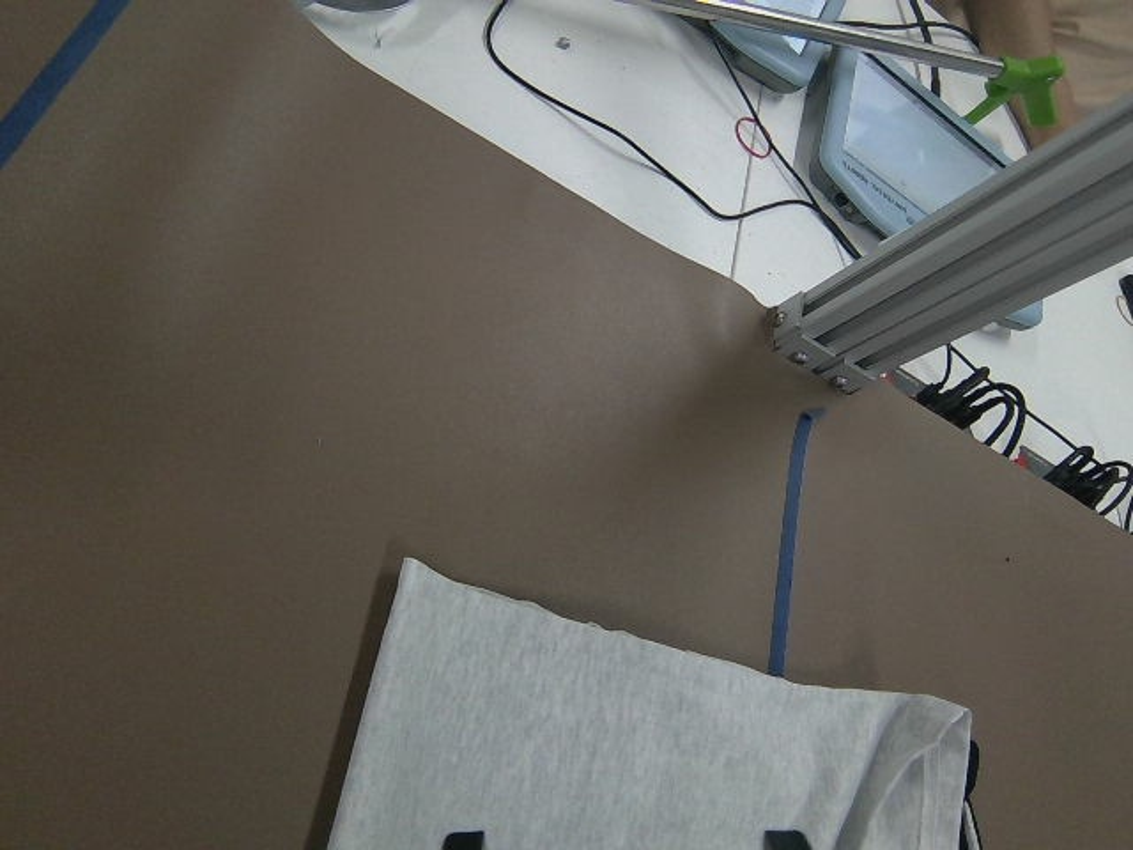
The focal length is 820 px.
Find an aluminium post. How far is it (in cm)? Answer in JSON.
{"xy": [956, 266], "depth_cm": 40.3}
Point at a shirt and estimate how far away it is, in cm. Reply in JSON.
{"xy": [620, 744], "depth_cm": 35.4}
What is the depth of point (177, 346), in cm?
31.9
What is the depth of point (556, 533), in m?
0.38
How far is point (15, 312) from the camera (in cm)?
29.3
